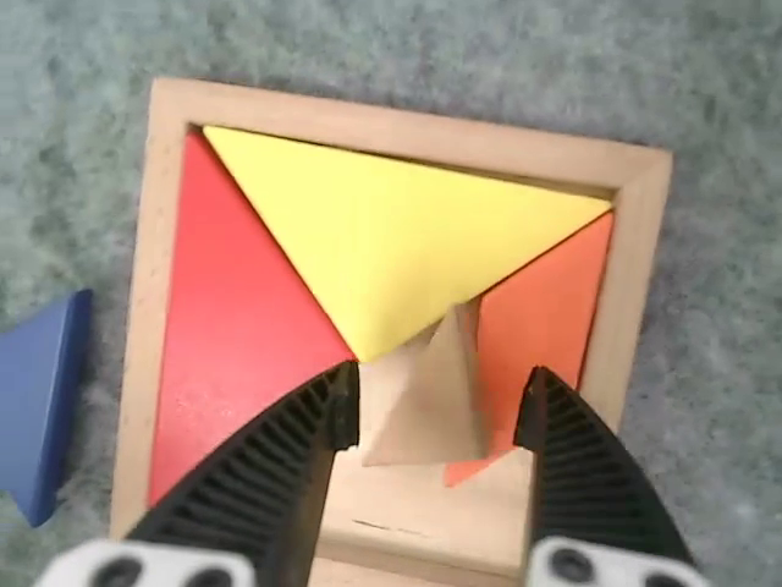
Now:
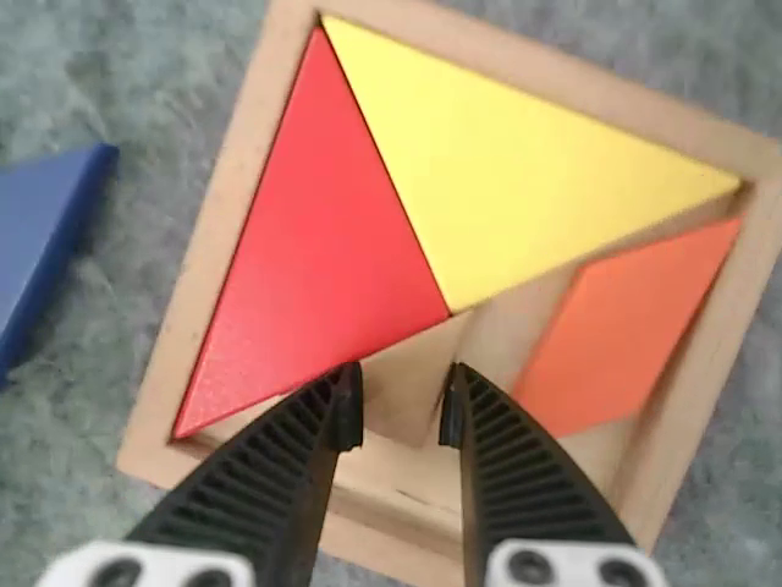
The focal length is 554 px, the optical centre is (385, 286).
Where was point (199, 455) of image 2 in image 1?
hidden
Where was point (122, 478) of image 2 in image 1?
hidden
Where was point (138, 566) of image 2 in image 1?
on the gripper
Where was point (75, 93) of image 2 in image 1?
[43, 252]
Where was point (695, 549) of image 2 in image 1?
[694, 521]
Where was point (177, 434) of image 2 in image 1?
hidden
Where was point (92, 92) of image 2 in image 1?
[58, 245]
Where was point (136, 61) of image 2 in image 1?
[86, 209]
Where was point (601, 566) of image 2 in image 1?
on the gripper
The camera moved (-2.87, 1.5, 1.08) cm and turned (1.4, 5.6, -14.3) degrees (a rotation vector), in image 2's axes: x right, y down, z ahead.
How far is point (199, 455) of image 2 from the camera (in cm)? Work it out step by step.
Match in image 1: hidden, so can't triangulate
Depth by eye ≈ 13.1 cm
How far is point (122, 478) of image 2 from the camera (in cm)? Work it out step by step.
Match in image 1: hidden, so can't triangulate
Depth by eye ≈ 13.9 cm
